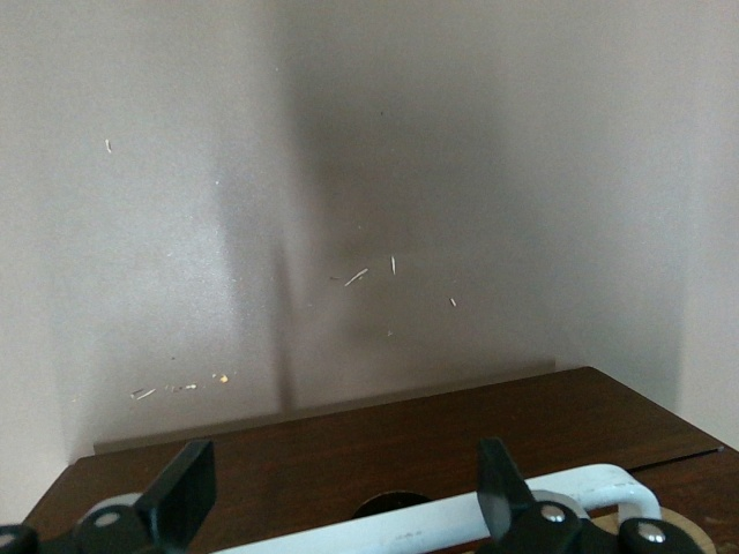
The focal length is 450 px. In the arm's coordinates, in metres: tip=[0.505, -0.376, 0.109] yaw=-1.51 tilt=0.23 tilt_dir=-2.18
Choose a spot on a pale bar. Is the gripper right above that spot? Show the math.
Pale bar: at (405, 525)
Spot straight below the gripper: (321, 341)
Offset right in the picture ≈ 0.017 m
Offset up in the picture ≈ -0.013 m
Picture right, in the arm's axes = (cos(yaw), sin(yaw)) = (cos(-1.51), sin(-1.51)) = (0.061, -0.998)
Picture up, in the arm's axes = (-sin(yaw), cos(yaw)) = (0.998, 0.061)
Move = offset right × picture right + offset up × picture up = 0.017 × (0.061, -0.998) + (-0.013) × (0.998, 0.061) = (-0.012, -0.018) m
Target = tip + move = (0.505, -0.376) + (-0.012, -0.018) = (0.493, -0.394) m
Length of the move = √((-0.012)² + (-0.018)²) = 0.022 m
Lined up (within 0.02 m)? 0.022 ≥ 0.02, so no
